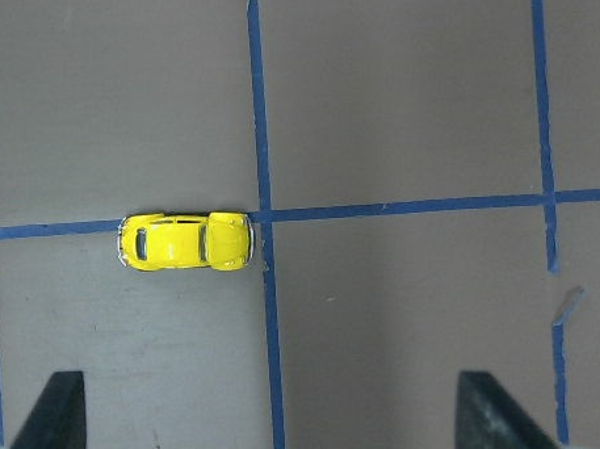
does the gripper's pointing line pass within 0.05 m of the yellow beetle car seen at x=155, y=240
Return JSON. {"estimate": false}
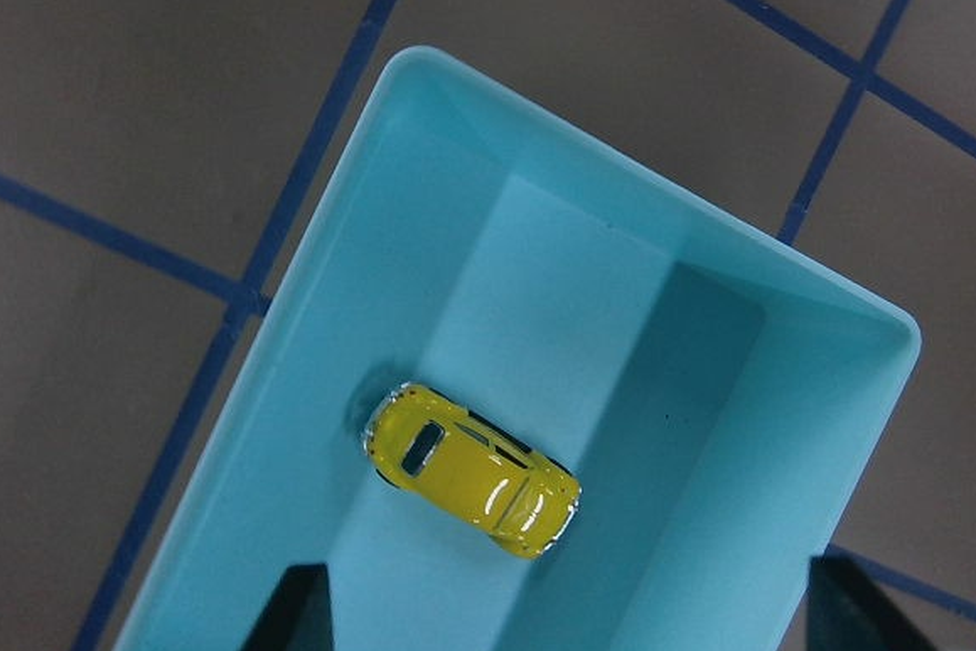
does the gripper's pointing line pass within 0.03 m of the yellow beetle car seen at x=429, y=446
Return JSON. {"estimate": false}
